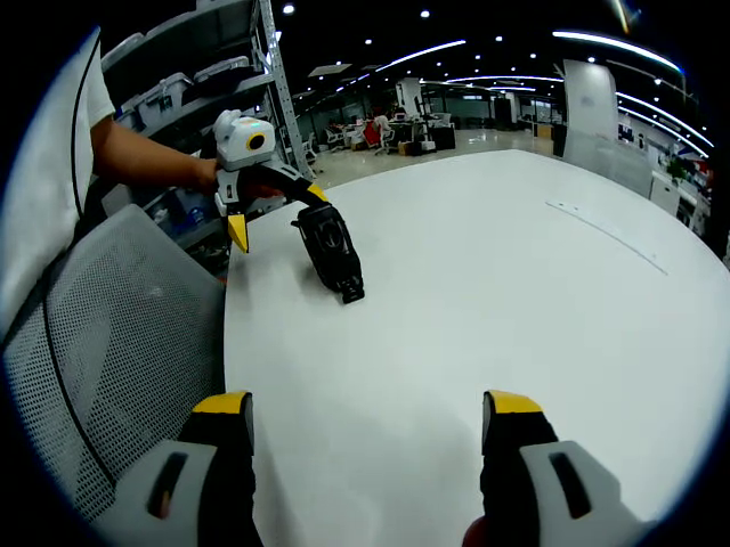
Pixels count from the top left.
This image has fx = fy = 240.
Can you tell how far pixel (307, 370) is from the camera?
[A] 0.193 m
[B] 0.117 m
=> A
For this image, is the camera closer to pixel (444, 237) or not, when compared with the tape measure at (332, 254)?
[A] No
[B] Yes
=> A
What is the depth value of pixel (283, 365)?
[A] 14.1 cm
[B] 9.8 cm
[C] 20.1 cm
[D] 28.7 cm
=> C
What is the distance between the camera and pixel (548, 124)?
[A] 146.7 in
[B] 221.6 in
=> A
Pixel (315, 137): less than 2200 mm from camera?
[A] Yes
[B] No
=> B
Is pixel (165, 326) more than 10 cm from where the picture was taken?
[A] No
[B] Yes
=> B
